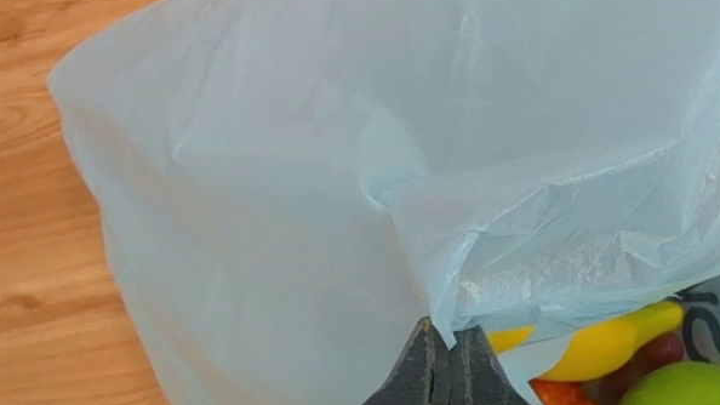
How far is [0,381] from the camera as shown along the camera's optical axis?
0.413 metres

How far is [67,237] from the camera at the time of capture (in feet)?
1.434

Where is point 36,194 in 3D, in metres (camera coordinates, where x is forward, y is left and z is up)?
(0.449, 0.173, 0.004)

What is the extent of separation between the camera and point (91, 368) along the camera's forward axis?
1.342 ft

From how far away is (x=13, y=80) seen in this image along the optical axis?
478 mm

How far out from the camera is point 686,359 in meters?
0.336

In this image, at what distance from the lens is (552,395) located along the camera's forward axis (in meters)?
0.326

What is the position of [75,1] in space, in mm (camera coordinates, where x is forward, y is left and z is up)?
(494, 166, 118)

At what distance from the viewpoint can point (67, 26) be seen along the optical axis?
0.487 meters

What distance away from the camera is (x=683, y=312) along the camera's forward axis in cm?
33.3

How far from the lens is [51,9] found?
0.493m
